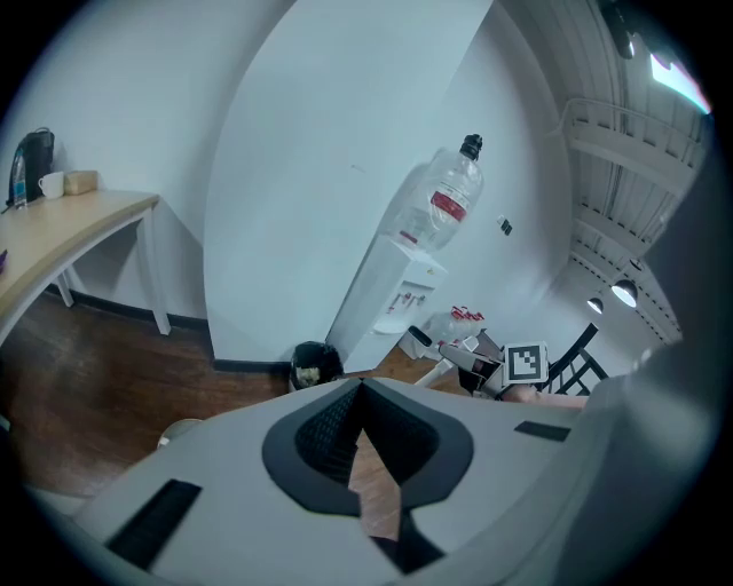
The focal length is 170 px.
1. If I'm looking through this camera, how far away is the spot at <496, 284> (m)? Digits only.
1.784
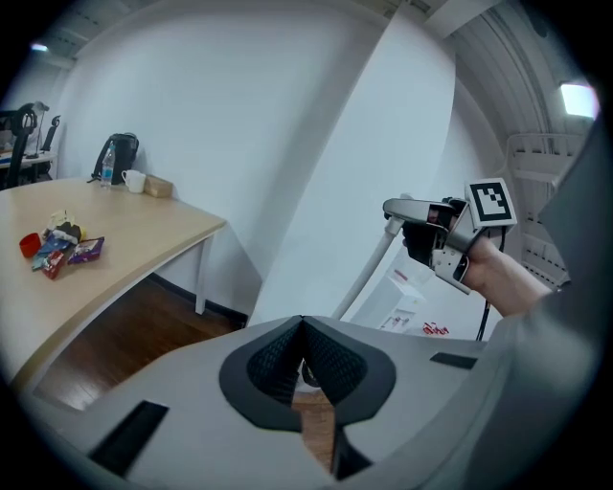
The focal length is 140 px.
2. If I'm looking through this camera, how far away is the spot at <406, 330> (m)? Digits only.
1.261
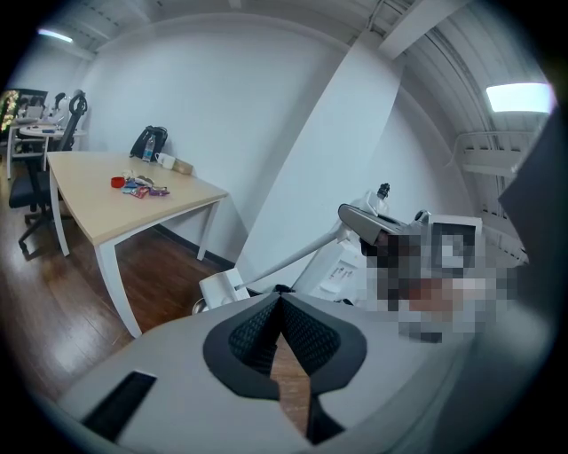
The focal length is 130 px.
3. If I'm looking through this camera, how far away is the pan located at <201, 305> (m)? Digits only.
0.625
